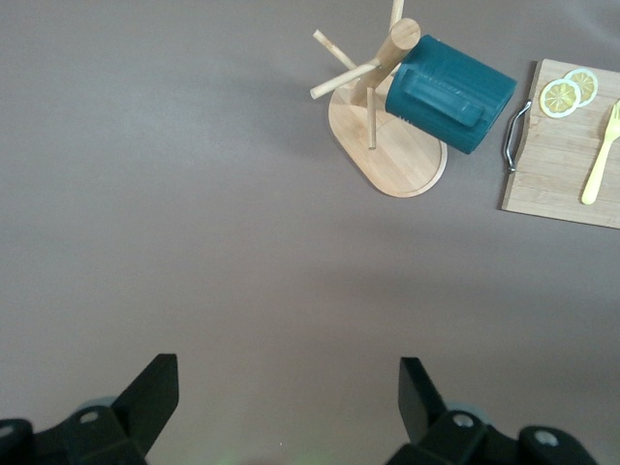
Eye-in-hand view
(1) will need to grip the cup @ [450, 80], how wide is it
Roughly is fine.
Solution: 10 centimeters.
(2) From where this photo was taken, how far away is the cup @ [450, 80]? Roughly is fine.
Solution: 33 centimeters.
